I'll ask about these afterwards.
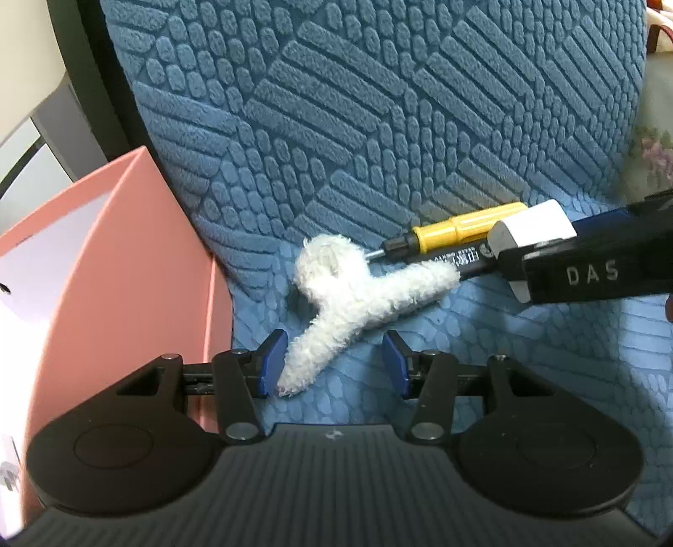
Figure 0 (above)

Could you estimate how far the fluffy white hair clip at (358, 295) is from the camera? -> around 158 millimetres
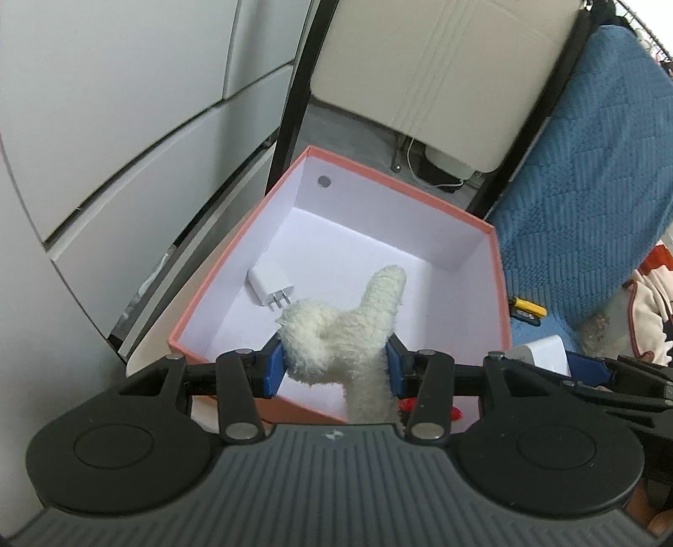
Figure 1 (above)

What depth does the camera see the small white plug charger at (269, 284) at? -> around 371 millimetres
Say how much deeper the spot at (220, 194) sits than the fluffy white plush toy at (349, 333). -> around 531 millimetres
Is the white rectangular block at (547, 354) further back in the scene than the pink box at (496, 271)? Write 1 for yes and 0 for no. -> 0
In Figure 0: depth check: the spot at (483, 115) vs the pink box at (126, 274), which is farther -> the spot at (483, 115)
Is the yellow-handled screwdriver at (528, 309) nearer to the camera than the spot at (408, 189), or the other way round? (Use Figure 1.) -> the spot at (408, 189)
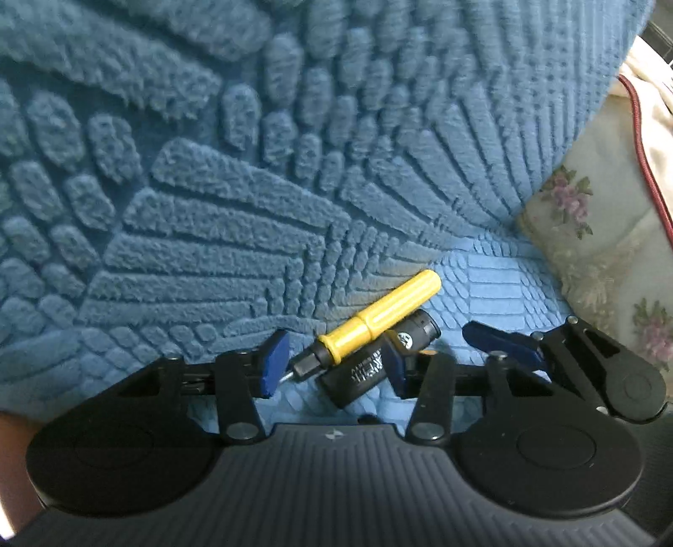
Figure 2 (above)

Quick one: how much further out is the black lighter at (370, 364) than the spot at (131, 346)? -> around 108 millimetres
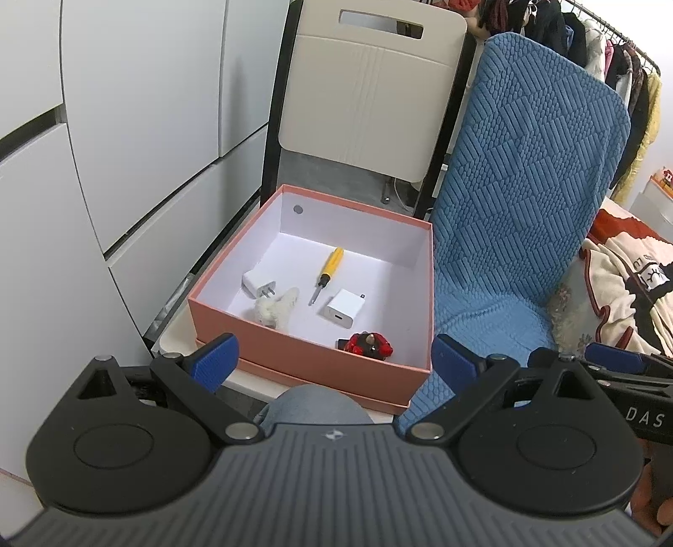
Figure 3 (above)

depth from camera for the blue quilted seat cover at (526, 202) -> around 533 millimetres
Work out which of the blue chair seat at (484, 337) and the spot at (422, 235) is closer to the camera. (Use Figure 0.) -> the blue chair seat at (484, 337)
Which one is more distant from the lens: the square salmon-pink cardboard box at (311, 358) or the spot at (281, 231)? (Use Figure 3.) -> the spot at (281, 231)
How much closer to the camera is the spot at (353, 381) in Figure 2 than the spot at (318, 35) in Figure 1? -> 166 millimetres
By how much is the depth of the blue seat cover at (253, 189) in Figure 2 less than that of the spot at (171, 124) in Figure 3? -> 379 millimetres
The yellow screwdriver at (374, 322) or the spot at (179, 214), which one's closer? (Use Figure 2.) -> the spot at (179, 214)
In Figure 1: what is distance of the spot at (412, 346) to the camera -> around 408 millimetres
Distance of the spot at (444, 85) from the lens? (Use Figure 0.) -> around 145 millimetres
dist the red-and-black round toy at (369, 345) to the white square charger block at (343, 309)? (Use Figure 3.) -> around 121 millimetres
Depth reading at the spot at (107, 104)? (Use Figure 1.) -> around 221 millimetres
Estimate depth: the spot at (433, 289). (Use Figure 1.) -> around 485 millimetres
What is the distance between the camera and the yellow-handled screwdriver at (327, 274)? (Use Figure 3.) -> around 584 millimetres
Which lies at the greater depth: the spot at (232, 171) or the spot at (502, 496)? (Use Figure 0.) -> the spot at (232, 171)
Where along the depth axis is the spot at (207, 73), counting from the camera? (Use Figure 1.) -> around 362 millimetres
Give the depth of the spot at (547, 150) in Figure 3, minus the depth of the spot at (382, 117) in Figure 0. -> 312 millimetres
